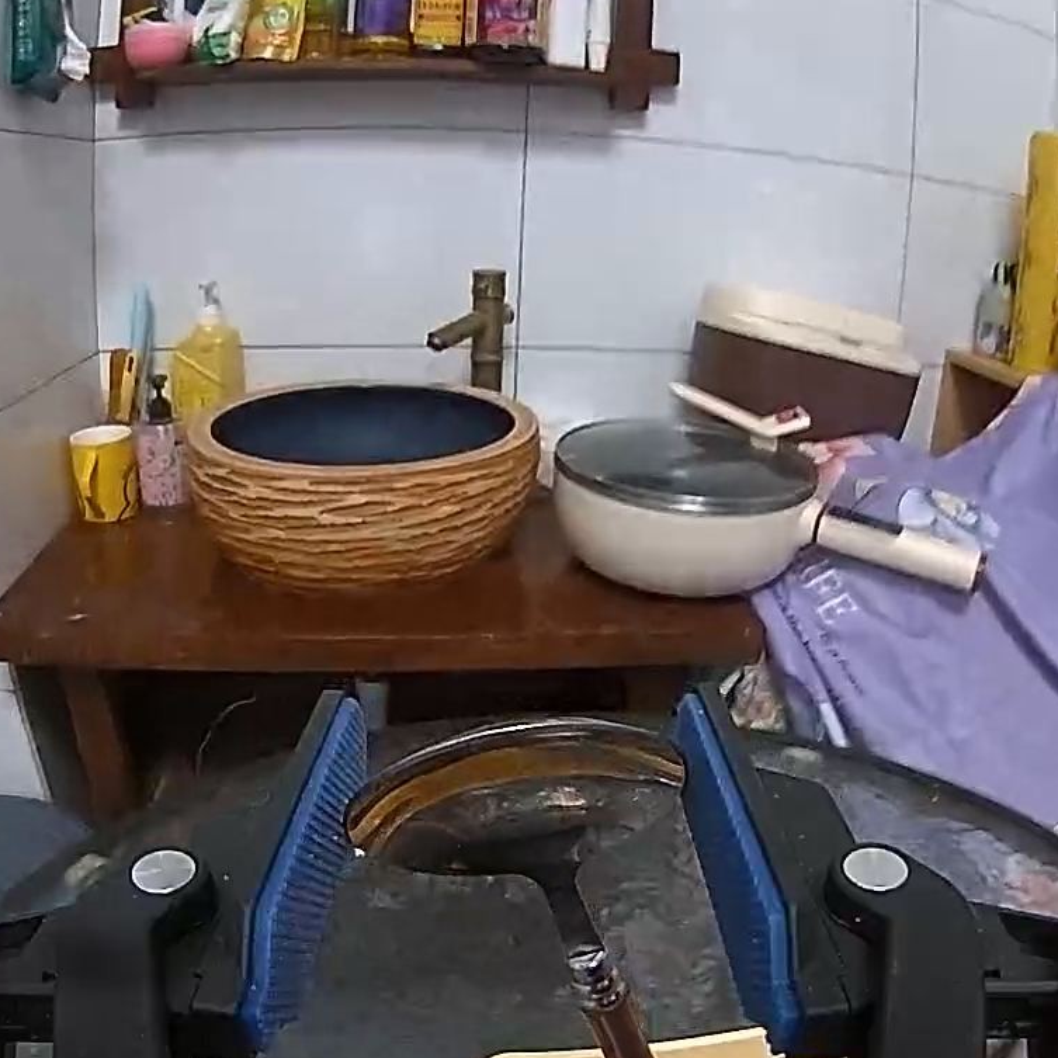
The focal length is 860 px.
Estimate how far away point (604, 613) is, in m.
0.835
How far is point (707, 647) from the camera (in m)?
0.820
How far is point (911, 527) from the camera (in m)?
0.801
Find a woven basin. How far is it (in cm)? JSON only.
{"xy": [326, 486], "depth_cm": 75.7}
